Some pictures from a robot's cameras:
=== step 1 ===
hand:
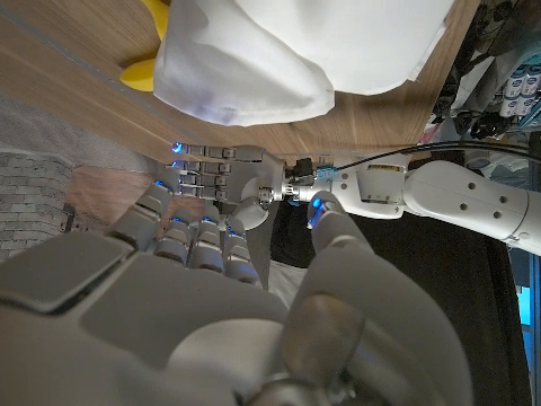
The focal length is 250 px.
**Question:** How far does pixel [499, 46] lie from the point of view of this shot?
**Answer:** 119.5 cm

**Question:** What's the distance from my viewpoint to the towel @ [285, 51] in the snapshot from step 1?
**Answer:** 19.8 cm

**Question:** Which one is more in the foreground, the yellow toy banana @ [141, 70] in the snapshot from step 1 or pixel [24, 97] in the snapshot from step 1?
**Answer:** The yellow toy banana @ [141, 70] in the snapshot from step 1

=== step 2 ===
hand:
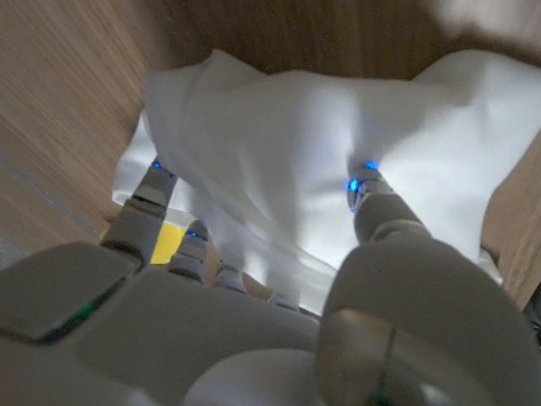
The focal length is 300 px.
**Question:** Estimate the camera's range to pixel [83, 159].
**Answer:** 27.3 cm

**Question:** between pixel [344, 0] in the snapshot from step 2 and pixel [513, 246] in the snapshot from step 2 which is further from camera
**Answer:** Pixel [513, 246] in the snapshot from step 2

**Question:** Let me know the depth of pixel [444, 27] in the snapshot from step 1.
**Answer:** 23.3 cm

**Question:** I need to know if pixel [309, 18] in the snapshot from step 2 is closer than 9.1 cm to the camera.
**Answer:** No

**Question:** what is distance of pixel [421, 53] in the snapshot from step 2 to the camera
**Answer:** 12.4 cm

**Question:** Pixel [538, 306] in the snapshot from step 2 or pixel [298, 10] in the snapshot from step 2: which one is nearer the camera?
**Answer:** Pixel [298, 10] in the snapshot from step 2

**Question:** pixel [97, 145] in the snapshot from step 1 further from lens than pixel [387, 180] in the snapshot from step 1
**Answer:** Yes

